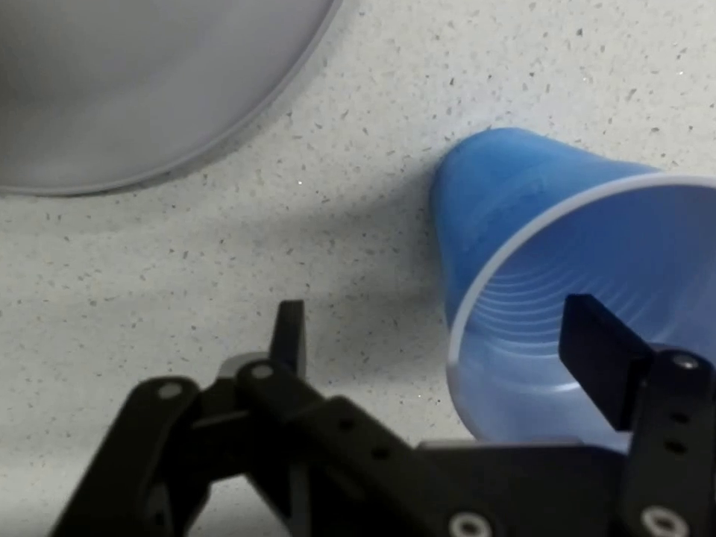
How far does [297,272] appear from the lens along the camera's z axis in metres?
0.258

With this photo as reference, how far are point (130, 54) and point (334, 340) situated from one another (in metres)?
0.158

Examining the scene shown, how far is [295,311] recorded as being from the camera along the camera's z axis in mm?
149

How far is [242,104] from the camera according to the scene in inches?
8.31

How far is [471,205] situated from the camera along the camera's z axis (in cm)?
16.7

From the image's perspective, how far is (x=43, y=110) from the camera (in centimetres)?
21.1

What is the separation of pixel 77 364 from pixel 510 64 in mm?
248

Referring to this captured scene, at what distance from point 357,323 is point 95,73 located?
160 mm

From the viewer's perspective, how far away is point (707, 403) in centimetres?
9.9

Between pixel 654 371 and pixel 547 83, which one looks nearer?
pixel 654 371

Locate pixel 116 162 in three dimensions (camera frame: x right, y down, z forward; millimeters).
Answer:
(-99, -44, 218)

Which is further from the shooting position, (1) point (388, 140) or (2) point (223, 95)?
(1) point (388, 140)

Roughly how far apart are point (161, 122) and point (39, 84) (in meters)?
0.048

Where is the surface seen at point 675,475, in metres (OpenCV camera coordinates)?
(0.045, 0.030, 0.081)

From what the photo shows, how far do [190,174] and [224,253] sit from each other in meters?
0.040

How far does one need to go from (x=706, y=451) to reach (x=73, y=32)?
0.229 m

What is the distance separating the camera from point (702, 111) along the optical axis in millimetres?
238

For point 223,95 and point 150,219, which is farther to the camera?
point 150,219

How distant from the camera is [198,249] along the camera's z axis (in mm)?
248

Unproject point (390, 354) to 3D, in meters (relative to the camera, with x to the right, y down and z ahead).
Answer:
(0.017, 0.044, 0.283)

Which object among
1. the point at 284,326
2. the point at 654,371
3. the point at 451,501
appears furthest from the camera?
the point at 284,326

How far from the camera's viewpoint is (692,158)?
24.7 cm

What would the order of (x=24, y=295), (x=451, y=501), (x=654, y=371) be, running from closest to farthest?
(x=451, y=501) → (x=654, y=371) → (x=24, y=295)
